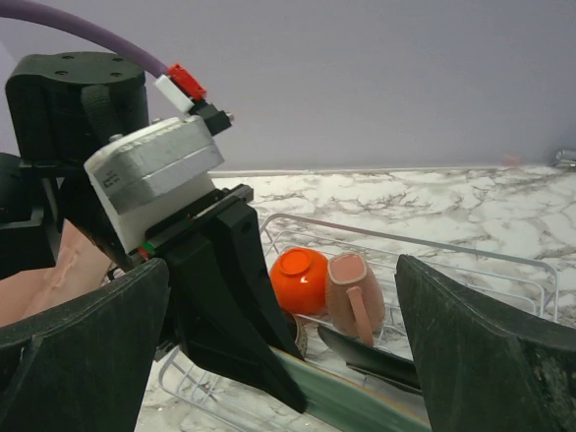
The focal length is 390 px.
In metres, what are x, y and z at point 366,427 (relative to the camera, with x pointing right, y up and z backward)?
(0.041, -0.110, -0.199)

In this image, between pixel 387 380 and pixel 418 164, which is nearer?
pixel 387 380

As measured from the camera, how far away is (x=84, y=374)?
9.0 centimetres

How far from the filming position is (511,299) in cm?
54.9

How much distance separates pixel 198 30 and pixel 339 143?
0.360m

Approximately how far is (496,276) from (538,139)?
310 mm

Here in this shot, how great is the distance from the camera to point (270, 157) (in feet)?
2.991

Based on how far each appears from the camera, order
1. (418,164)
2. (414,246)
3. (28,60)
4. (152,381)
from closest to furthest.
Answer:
(28,60) < (152,381) < (414,246) < (418,164)

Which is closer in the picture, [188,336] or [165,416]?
[188,336]

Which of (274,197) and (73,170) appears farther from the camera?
(274,197)

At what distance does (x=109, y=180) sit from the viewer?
16.1 centimetres

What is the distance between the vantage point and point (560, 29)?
1.918 ft

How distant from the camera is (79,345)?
8.8 cm

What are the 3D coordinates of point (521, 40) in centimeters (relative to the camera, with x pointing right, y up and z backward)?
(37.9, 28.4, -60.9)

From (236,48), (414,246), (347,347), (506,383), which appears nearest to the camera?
(506,383)

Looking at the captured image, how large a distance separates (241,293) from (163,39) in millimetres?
714

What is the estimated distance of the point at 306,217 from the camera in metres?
0.779

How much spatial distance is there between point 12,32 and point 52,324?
1027mm

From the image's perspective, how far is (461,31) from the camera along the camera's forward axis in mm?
624

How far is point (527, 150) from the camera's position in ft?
2.407

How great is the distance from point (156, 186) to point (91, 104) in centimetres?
8.7

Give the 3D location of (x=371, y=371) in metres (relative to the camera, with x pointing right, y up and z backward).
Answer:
(0.080, -0.149, -0.368)

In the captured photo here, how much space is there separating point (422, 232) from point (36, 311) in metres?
0.647
